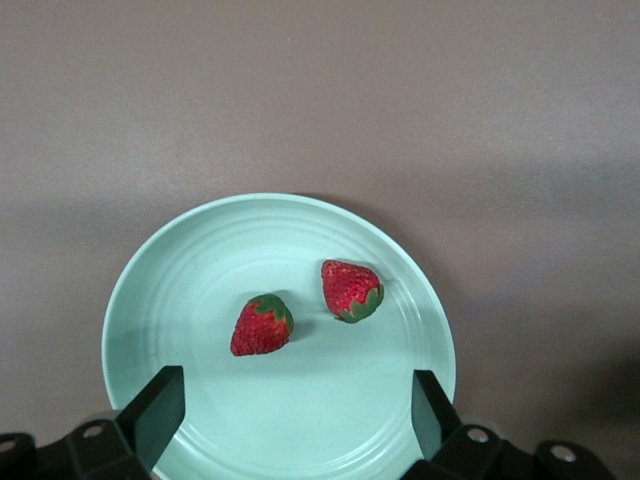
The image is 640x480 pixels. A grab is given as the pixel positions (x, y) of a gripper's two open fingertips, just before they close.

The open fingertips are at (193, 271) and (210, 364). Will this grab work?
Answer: No

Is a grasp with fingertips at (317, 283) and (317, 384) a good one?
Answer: No

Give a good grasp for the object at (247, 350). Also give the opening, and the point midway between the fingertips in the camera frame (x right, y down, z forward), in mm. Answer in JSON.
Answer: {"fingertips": [[231, 293], [306, 344]], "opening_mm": 53, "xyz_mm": [-32, 44, 228]}

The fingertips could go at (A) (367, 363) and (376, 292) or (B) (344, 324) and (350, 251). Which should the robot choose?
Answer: B

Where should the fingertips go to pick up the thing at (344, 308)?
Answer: [[348, 330], [356, 245]]

